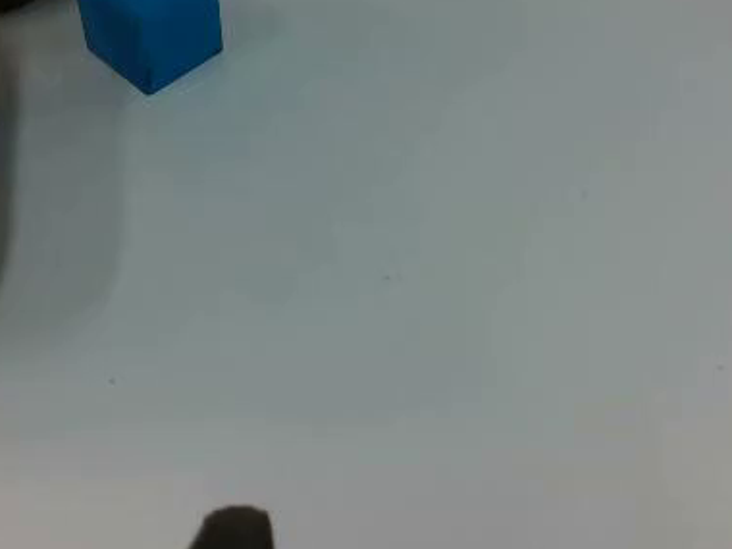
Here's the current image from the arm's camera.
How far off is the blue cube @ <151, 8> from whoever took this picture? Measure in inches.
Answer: 21 inches.
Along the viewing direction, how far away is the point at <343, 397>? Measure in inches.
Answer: 18 inches.
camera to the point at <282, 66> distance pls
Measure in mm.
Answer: 582 millimetres.
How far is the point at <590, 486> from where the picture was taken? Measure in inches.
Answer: 17 inches.
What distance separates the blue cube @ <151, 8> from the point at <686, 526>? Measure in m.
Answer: 0.32 metres.
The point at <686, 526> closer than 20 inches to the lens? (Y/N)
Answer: Y.
